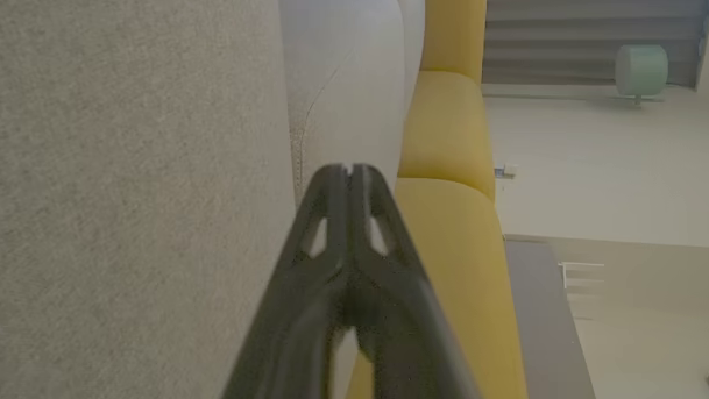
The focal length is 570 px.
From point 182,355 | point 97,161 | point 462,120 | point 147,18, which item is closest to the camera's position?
point 97,161

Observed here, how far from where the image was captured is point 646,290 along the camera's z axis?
2.075 m

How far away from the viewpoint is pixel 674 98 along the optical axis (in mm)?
3420

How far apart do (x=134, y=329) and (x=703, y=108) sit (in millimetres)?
3753

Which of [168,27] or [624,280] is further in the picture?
[624,280]

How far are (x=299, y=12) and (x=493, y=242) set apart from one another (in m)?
0.829

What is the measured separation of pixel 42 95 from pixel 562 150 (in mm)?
2805

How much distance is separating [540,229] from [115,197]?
205.2cm

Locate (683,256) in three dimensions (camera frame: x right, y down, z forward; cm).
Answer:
(113.6, 19.4, 199.8)

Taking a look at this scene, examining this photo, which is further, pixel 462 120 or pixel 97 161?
pixel 462 120

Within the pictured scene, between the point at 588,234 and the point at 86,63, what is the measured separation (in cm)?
210.7

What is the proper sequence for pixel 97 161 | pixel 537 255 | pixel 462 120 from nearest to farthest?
1. pixel 97 161
2. pixel 537 255
3. pixel 462 120

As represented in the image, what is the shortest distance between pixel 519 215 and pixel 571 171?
0.498m

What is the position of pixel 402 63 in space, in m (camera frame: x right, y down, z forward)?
(0.121, -0.350, 1.429)

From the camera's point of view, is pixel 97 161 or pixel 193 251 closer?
pixel 97 161

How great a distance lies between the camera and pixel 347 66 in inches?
32.74

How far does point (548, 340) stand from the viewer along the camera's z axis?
1597mm

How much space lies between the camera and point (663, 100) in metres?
3.382

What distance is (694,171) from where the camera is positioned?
2.498m

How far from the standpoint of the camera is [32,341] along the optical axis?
15.2cm

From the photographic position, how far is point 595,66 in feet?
11.772

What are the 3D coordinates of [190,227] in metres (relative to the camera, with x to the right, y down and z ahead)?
(-0.067, 0.011, 0.235)

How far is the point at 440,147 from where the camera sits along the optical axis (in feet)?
6.408
